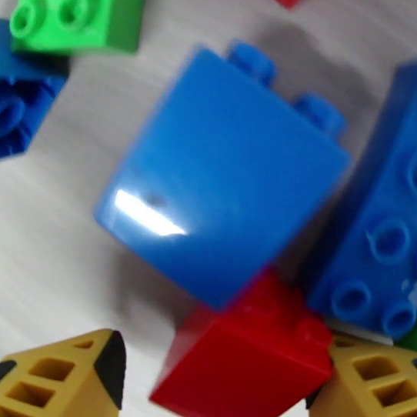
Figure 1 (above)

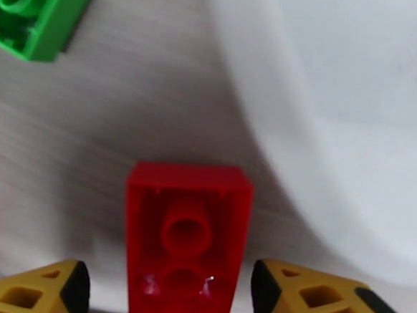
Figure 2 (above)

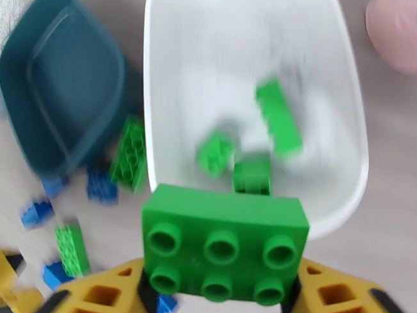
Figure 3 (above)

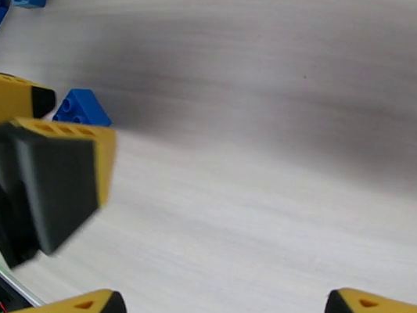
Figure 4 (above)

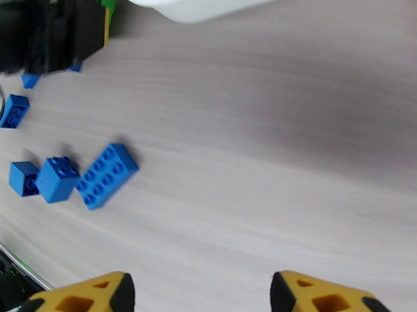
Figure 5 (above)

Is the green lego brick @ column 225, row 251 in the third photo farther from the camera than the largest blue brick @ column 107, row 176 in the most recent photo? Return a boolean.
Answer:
False
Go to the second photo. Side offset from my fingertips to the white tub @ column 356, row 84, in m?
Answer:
right 0.056
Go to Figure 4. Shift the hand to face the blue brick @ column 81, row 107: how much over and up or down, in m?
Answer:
left 0.098; up 0.018
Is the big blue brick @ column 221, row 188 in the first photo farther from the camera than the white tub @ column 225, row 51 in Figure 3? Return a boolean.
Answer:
False
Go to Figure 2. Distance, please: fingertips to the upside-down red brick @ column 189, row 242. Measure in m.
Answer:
0.024
